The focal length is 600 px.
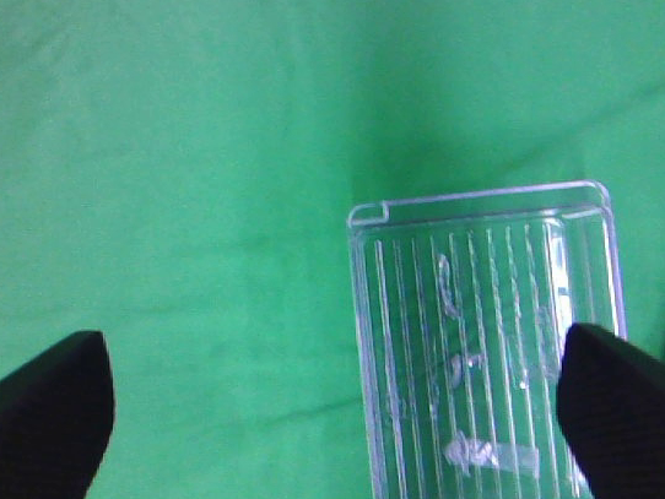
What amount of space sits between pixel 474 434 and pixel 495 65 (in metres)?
0.22

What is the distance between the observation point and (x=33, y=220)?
0.36 metres

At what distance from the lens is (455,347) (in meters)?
0.36

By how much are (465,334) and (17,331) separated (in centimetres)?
26.3

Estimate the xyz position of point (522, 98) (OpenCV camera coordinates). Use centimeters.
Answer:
(11.2, -8.9, 35.3)

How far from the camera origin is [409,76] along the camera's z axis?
353 mm

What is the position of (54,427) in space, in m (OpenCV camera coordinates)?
(-0.044, 0.028, 0.100)

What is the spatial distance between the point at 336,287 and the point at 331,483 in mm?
114

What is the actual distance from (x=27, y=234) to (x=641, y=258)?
1.180ft

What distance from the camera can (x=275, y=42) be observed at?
353mm

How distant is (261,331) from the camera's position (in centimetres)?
36.1

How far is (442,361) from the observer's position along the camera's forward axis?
360mm

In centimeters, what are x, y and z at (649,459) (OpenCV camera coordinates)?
(4.8, 3.1, 9.4)

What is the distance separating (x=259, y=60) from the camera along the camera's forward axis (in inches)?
13.91

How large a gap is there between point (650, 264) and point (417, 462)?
0.18 m

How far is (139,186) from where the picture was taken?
358mm

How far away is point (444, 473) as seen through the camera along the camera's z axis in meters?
0.36

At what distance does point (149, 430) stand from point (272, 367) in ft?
0.27
